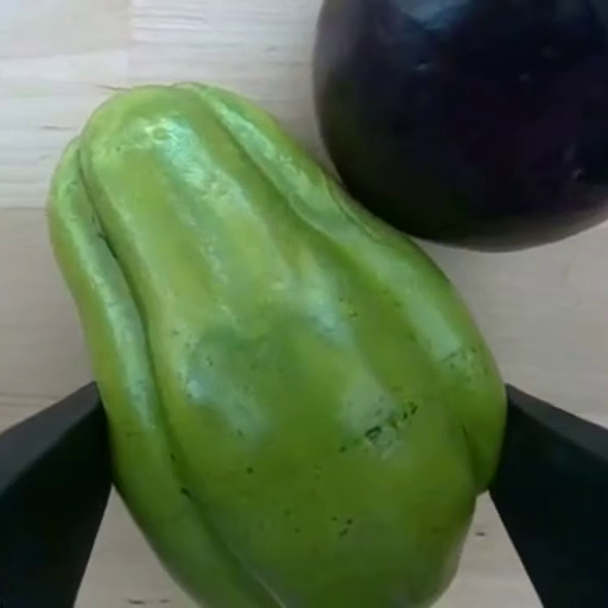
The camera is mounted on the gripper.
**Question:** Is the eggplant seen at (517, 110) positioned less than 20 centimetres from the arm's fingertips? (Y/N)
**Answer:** Y

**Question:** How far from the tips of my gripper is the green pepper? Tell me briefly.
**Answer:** Around 3.1 centimetres, I'd say.

